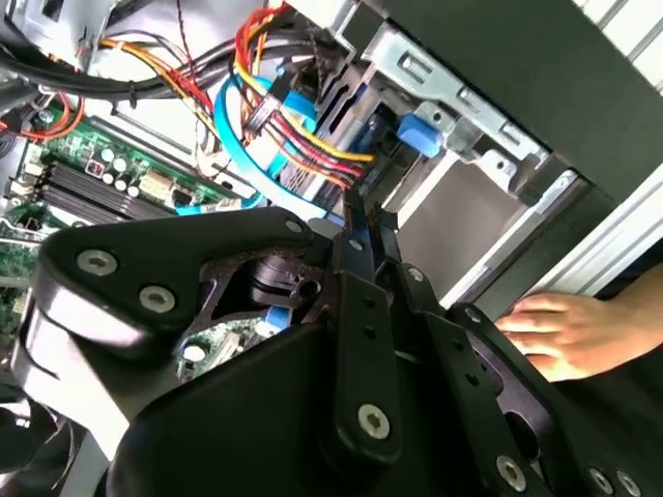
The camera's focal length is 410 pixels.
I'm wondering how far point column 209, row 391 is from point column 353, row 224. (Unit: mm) 80 mm
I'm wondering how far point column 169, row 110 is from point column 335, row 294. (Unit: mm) 247 mm
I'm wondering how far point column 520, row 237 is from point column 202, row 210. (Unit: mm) 193 mm
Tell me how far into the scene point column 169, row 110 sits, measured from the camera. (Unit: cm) 28.5 cm
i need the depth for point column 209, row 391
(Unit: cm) 6.4 cm
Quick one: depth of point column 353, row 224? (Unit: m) 0.133 m
